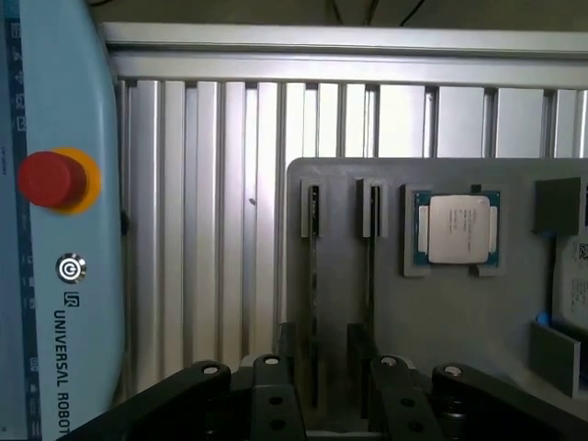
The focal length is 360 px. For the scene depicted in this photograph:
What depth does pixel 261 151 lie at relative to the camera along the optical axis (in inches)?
9.71

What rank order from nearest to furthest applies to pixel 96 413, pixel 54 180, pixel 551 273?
pixel 54 180 < pixel 96 413 < pixel 551 273

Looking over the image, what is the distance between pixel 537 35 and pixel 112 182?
28.9 centimetres

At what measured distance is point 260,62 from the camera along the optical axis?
0.796 ft

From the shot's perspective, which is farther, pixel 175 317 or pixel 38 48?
pixel 175 317

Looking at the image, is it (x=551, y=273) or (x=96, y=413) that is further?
(x=551, y=273)

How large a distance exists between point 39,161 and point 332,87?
17.7cm

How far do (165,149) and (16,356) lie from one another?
0.509 ft

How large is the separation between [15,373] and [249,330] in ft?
0.465

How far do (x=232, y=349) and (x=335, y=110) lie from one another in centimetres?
17.9

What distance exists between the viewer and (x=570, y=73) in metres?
0.241

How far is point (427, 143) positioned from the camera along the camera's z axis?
0.245 metres

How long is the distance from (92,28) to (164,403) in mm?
215

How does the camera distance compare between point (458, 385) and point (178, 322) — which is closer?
point (458, 385)

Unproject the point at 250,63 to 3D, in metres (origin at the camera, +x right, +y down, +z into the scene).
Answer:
(-0.029, -0.108, 0.243)

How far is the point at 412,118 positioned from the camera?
0.242 m

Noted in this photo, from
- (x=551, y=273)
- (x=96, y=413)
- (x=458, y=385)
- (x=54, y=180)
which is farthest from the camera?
(x=551, y=273)

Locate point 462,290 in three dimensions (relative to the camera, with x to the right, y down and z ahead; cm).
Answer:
(11.2, 4.4, 23.7)

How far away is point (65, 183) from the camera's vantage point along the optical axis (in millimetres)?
184

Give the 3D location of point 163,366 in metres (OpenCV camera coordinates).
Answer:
(-0.090, 0.099, 0.251)

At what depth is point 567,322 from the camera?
220 millimetres

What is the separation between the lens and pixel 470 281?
0.237 metres

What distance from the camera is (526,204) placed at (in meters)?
0.235
